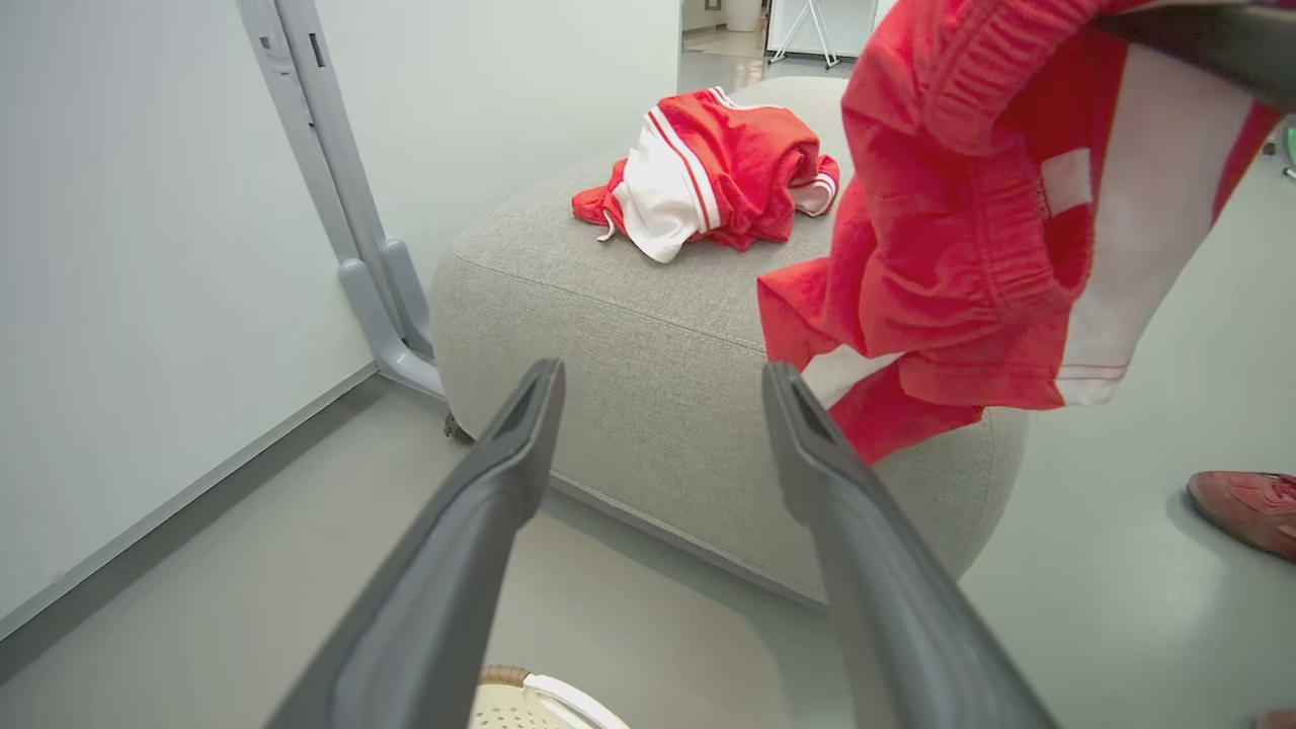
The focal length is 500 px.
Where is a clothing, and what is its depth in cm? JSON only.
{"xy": [717, 178], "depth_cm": 37.9}
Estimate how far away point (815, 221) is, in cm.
44.4
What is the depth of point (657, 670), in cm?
47.9
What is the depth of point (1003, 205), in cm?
14.6
